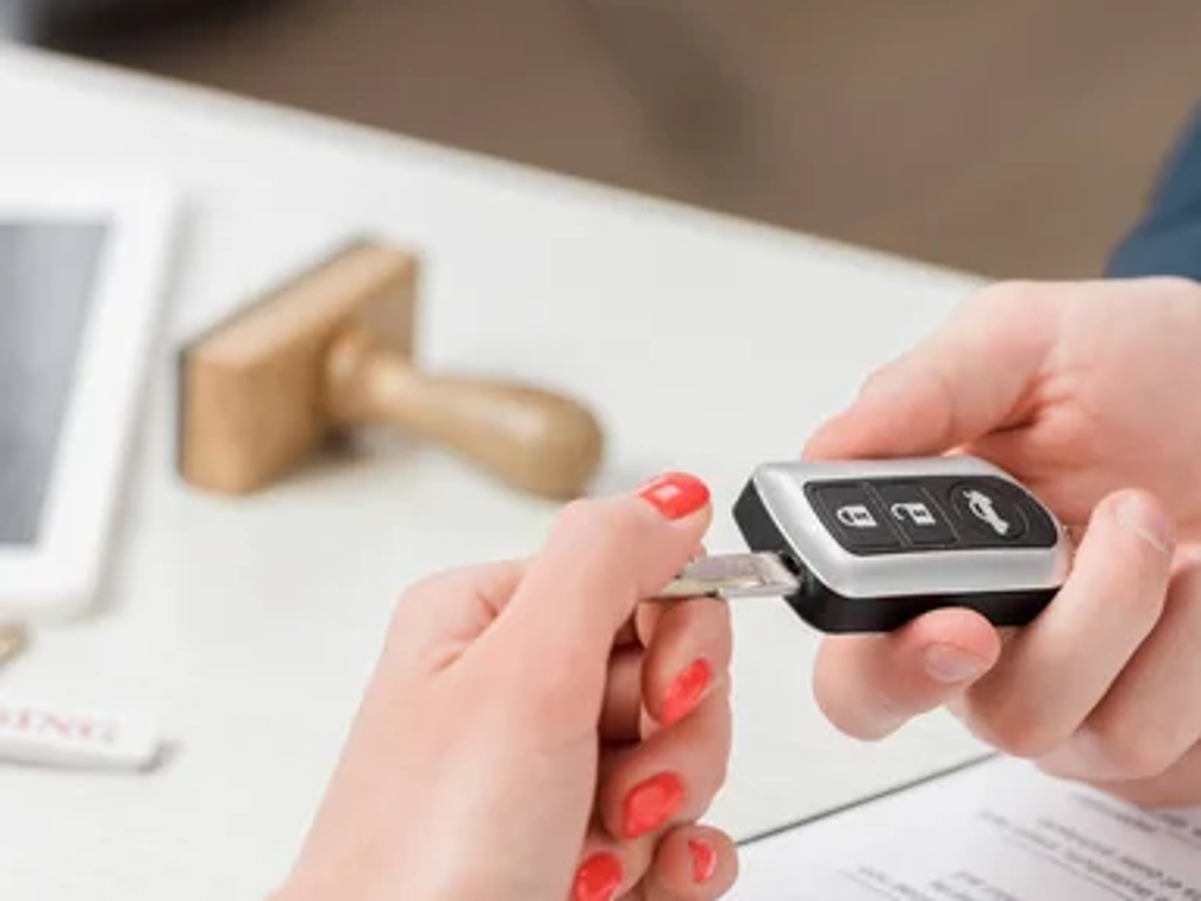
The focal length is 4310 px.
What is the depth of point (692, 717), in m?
0.79
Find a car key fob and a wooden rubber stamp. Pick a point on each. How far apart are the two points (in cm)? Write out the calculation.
Car key fob: pixel (889, 545), depth ~ 79.9 cm
Wooden rubber stamp: pixel (361, 386), depth ~ 101.9 cm
Difference in the image plane ~ 13.4 cm
Depth difference = 101.9 - 79.9 = 22.0 cm
Total distance = sqrt(difference in the image plane**2 + depth difference**2) = sqrt(13.4**2 + 22.0**2) = 25.8 cm
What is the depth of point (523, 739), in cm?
75.7
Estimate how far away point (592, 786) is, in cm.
76.9
